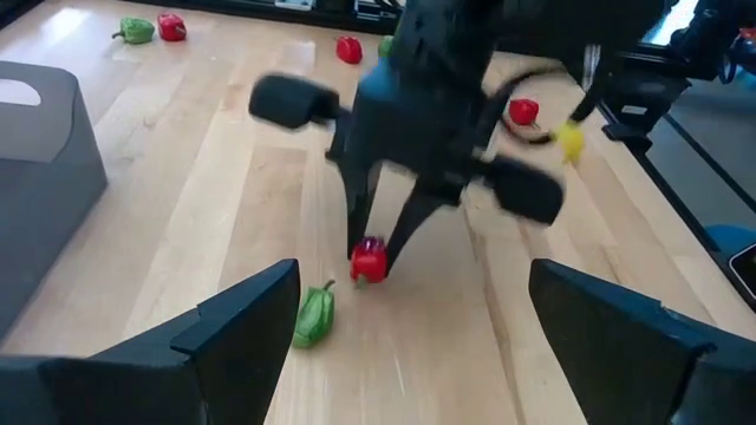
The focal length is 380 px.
Q: State the distance between the gripper fingertips and the red pepper at (369, 254).
(1) 34.1 inches (2) 18.4 inches (3) 5.4 inches (4) 9.9 inches
A: 3
Q: lateral delta fingertips to the grey bin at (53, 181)
(1) left 8.3 inches (2) right 8.3 inches
A: 1
Q: How much should the hand move in the plane perpendicular to the gripper's axis to point right at the green pepper at (313, 326)?
(1) right 2.0 inches and down 3.3 inches (2) right 2.0 inches and up 3.3 inches (3) left 2.0 inches and up 3.3 inches (4) left 2.0 inches and down 3.3 inches
A: 4
